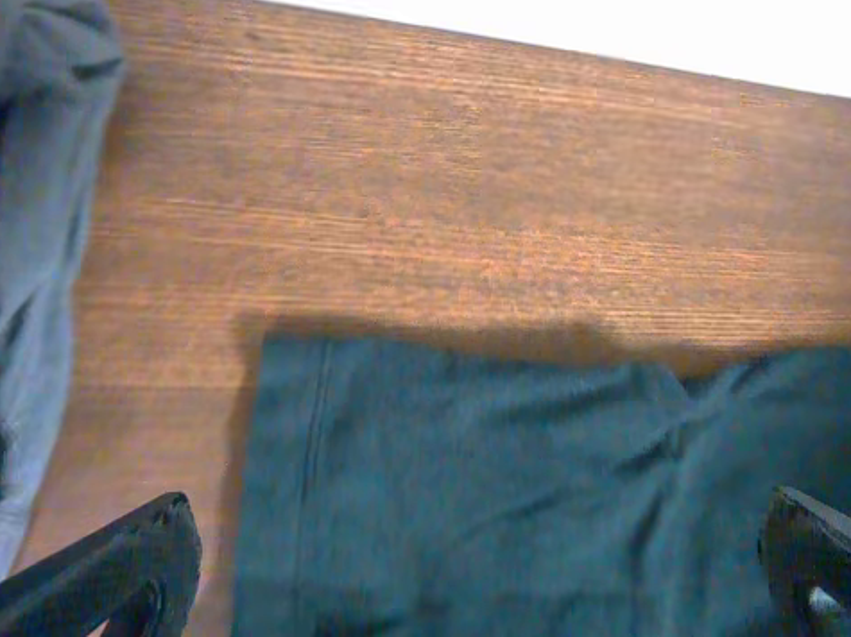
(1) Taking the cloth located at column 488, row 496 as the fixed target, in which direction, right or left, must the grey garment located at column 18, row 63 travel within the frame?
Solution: right
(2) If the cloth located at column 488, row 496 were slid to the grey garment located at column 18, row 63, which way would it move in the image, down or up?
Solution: up
